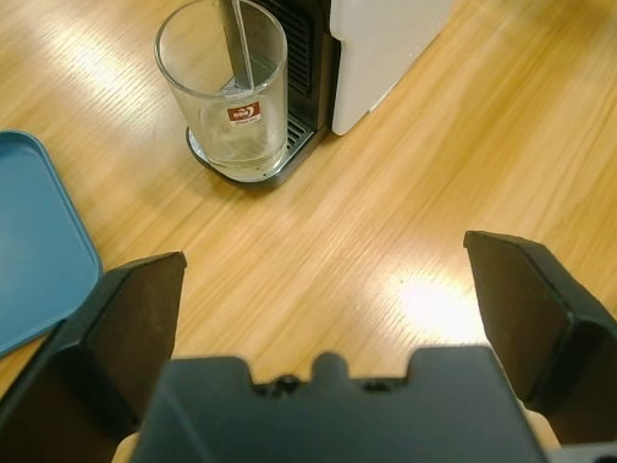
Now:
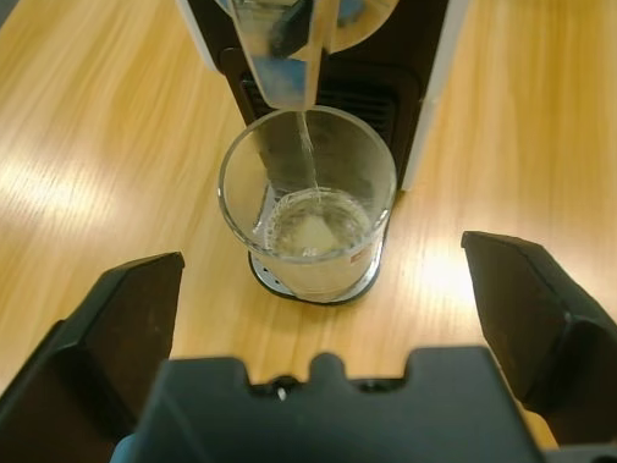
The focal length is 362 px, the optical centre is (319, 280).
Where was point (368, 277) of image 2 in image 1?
[267, 175]
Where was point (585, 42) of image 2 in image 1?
[543, 93]
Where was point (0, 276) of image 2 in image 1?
[4, 65]
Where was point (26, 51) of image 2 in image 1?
out of view
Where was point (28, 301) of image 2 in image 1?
[15, 90]
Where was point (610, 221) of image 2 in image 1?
[476, 226]
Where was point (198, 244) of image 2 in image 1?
[161, 105]
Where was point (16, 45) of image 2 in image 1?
out of view
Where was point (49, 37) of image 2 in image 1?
out of view
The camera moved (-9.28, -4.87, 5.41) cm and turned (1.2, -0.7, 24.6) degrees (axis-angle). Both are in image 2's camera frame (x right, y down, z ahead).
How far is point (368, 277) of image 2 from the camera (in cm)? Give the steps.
In image 1: (267, 175)
Lens distortion: small
With the camera's turn undone = (267, 175) rotated by (-1.2, 0.7, -24.6) degrees = (235, 213)
Parallax in x = 235 − 368 = -133 px
Pixels from centre = 235 − 319 = -84 px
Depth = (focal length × move right − pixels from centre × move ahead) ÷ parallax = (362 × (-9.28) − (-84) × 5.41) ÷ (-133) = (-3359.36 − (-454.44)) ÷ (-133) = -2904.92 ÷ (-133) = 21.8 cm
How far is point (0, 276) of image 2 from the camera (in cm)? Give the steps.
In image 1: (4, 65)
Lens distortion: too large to triangulate
Depth by eye ≈ 26.6 cm
